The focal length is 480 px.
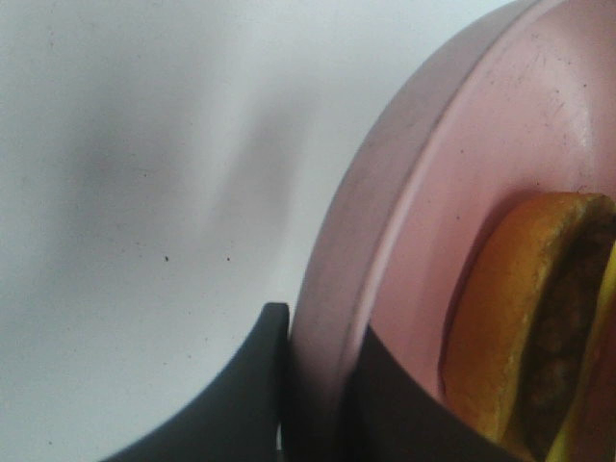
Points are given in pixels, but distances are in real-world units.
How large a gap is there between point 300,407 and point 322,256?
2.7 centimetres

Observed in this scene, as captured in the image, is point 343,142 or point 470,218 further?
point 343,142

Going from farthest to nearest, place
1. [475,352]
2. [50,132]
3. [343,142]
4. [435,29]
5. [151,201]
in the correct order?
[435,29]
[343,142]
[151,201]
[50,132]
[475,352]

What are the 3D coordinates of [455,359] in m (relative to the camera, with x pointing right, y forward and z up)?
(0.045, 0.146, -0.044)

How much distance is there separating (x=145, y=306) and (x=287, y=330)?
0.13 meters

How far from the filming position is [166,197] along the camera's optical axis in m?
0.21

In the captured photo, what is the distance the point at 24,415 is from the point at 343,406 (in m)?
0.16

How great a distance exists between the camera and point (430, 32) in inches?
12.47

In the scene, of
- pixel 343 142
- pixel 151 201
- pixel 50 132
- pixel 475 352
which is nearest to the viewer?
pixel 475 352

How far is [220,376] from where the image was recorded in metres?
0.08

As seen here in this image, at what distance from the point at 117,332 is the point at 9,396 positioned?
4.3 centimetres

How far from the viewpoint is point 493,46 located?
0.09 meters

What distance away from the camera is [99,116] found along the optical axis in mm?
193

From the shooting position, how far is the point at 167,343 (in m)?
0.22

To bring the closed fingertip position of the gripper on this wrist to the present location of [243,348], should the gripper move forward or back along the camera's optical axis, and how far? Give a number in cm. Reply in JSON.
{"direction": "back", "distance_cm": 2.8}

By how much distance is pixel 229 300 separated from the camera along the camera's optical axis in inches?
9.38

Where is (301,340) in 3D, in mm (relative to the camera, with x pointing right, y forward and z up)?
(-1, 88, -23)

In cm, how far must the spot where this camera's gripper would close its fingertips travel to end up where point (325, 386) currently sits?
3.9

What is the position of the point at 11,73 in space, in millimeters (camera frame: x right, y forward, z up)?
(-106, 173, 50)

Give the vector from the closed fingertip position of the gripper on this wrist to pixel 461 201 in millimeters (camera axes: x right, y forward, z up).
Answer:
(44, 19, 35)

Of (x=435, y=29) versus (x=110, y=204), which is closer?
(x=110, y=204)

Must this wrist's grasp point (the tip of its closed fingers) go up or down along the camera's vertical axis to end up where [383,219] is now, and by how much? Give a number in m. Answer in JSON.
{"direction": "up", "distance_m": 0.030}

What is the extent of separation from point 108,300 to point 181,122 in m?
0.08

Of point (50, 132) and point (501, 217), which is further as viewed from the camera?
point (50, 132)

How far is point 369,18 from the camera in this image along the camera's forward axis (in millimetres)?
281

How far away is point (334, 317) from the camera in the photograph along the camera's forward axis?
0.272 feet

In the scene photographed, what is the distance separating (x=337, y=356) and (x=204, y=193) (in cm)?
15.6
